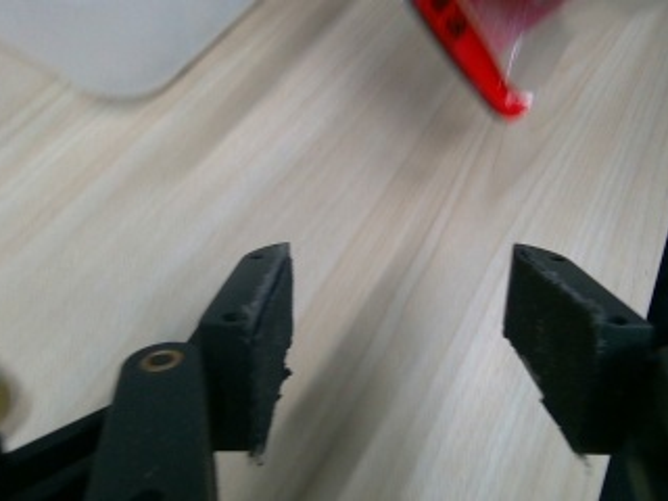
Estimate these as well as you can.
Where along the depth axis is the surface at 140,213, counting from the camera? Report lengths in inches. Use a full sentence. The estimated depth of the surface at 140,213 from the camera is 6 in.
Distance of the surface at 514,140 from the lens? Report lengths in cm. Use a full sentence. Relative to the camera, the surface at 514,140 sits at a depth of 18 cm.
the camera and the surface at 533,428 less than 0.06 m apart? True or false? False.
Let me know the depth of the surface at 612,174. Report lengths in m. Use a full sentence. The camera sees the surface at 612,174 at a depth of 0.18 m.
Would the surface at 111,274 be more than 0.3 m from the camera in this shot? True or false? False.
